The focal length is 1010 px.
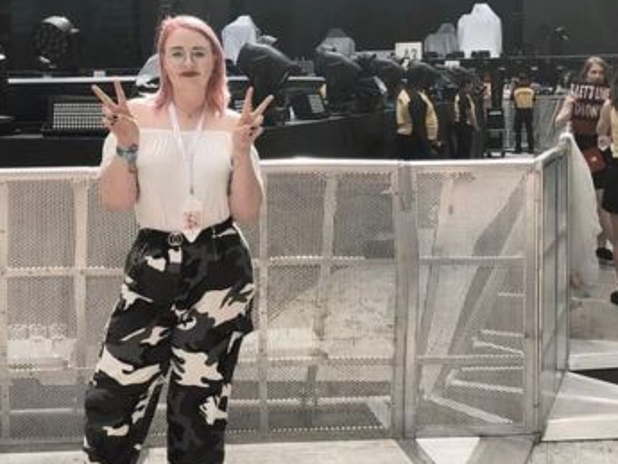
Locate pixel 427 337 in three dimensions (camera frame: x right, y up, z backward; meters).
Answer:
(0.47, -0.42, -4.10)

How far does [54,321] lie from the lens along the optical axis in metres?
3.84

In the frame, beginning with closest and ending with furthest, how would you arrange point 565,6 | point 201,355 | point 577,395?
1. point 201,355
2. point 577,395
3. point 565,6

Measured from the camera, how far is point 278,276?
398 cm

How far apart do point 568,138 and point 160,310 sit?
3.02 meters

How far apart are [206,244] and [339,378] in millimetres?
1457

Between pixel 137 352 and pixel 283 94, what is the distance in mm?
8385

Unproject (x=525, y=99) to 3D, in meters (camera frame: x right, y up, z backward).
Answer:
(3.86, 2.38, -18.55)

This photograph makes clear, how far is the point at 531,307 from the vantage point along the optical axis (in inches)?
162

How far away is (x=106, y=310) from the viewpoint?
3873mm

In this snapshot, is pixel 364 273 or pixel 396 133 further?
pixel 396 133

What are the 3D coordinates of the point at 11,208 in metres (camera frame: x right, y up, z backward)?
(-1.12, 0.09, -3.73)

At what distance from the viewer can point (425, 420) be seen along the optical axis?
4.16m

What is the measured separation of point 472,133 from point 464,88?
2.18ft

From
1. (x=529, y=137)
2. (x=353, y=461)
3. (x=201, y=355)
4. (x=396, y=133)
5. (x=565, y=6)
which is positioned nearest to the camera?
(x=201, y=355)

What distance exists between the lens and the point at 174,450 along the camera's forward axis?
9.62 feet

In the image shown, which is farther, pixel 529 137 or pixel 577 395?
pixel 529 137

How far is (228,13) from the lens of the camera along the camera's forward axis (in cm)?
2728

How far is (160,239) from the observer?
2.80m

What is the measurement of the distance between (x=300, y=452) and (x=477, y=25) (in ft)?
70.1

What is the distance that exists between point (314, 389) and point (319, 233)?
645 mm

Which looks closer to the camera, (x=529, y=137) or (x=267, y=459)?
(x=267, y=459)

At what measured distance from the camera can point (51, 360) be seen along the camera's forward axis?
3.85 m
